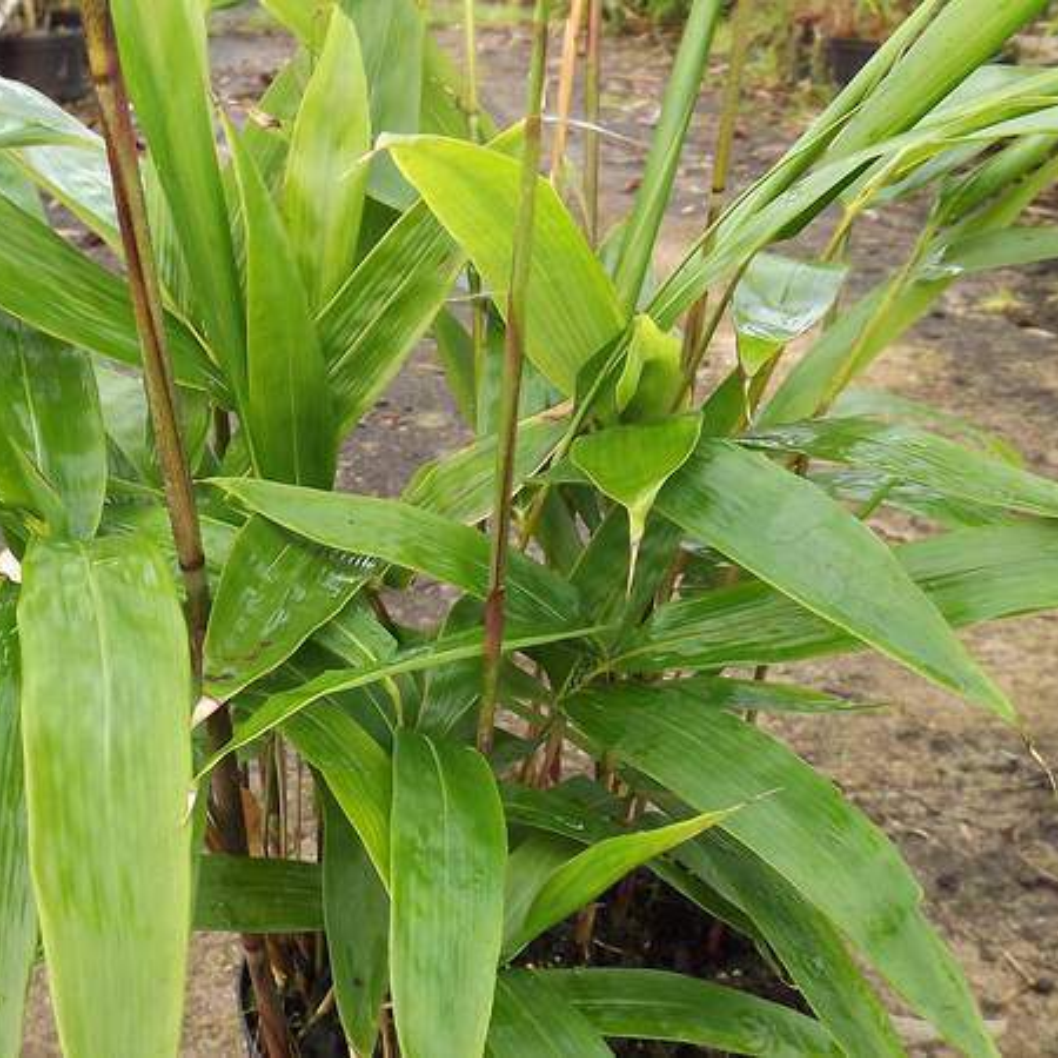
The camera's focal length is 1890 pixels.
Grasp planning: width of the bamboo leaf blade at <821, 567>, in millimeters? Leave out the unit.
39
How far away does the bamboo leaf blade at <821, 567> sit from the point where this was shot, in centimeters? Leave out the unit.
74.7
